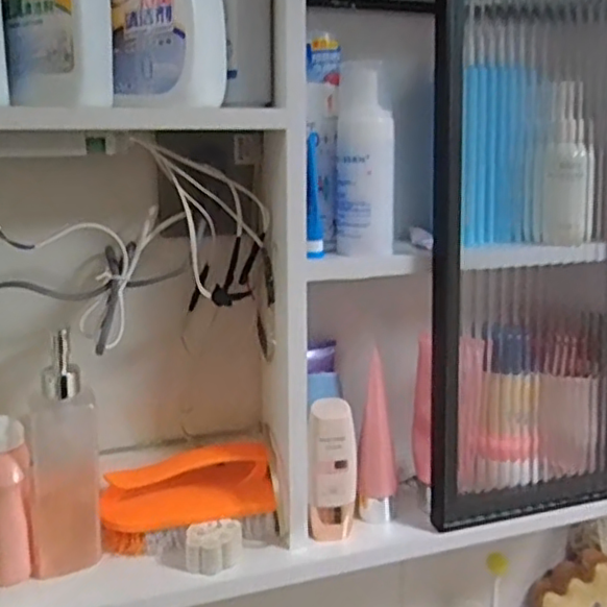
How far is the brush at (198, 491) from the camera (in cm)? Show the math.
Edge pixels: (100, 519), (271, 475)
Physical span across the line of sight ≈ 13.9 cm
Span in the image = √((271 − 100)² + (519 − 475)²) = 177 px
Focal length ≈ 640 px
Depth = focal length × physical span / span in the image = 640 × 13.9 / 177 = 50.3 cm
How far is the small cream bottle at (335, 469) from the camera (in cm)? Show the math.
Edge pixels: (332, 397), (332, 542)
Physical span across the line of sight ≈ 11.5 cm
Span in the image = 542 − 397 = 145 px
Depth = focal length × physical span / span in the image = 640 × 11.5 / 145 = 50.8 cm
